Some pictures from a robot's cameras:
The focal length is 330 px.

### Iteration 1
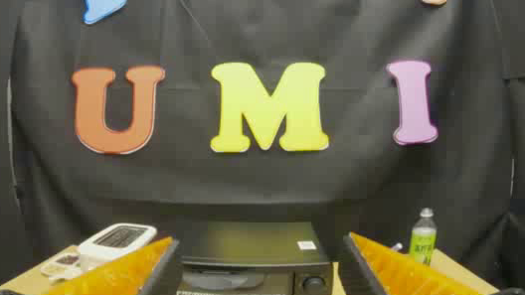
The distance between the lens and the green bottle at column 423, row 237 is 0.66 m.

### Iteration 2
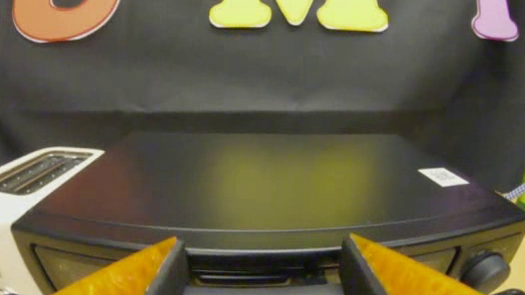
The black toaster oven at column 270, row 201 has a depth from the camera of 0.21 m.
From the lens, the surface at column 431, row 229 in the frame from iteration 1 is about 0.66 m away.

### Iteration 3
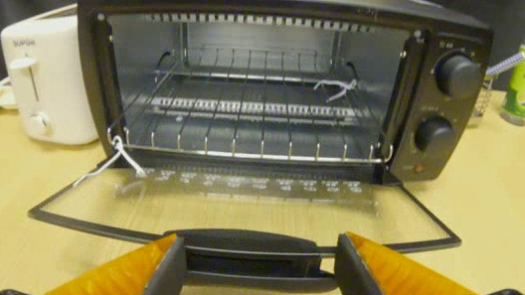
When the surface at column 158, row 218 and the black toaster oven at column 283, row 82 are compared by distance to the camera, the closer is the surface at column 158, row 218.
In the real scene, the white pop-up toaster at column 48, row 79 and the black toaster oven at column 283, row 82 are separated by 0.30 m, point to point.
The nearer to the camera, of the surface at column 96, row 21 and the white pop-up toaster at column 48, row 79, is the surface at column 96, row 21.
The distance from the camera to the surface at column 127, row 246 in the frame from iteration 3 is 0.23 m.
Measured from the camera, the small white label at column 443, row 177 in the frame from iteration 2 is 0.23 m away.
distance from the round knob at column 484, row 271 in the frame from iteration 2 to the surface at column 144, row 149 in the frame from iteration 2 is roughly 0.31 m
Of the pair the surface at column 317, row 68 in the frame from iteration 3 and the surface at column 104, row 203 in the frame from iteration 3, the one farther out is the surface at column 317, row 68 in the frame from iteration 3.
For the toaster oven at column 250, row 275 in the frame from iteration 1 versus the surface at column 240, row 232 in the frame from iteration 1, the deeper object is the surface at column 240, row 232 in the frame from iteration 1.
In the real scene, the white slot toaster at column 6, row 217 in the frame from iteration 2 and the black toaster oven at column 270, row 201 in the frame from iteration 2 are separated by 0.22 m, point to point.
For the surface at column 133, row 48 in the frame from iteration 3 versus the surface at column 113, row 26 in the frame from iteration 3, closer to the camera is the surface at column 113, row 26 in the frame from iteration 3.
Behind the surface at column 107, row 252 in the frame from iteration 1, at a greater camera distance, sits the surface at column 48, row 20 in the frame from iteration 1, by 0.36 m.
